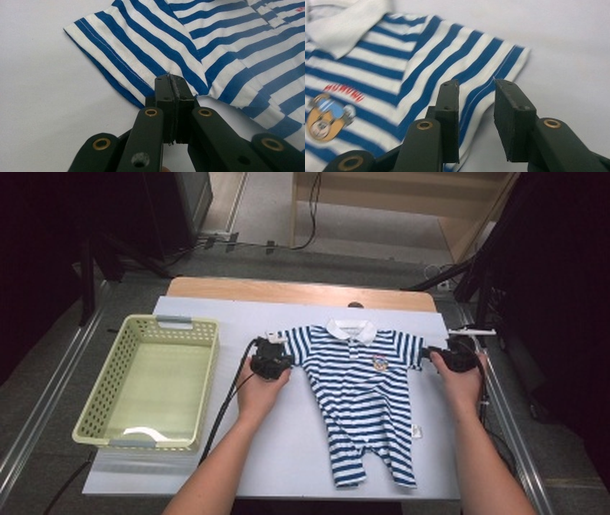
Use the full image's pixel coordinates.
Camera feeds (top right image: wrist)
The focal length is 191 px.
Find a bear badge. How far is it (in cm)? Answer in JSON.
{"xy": [324, 117], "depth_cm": 14.7}
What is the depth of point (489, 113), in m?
0.13
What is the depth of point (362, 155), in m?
0.06
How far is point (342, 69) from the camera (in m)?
0.17
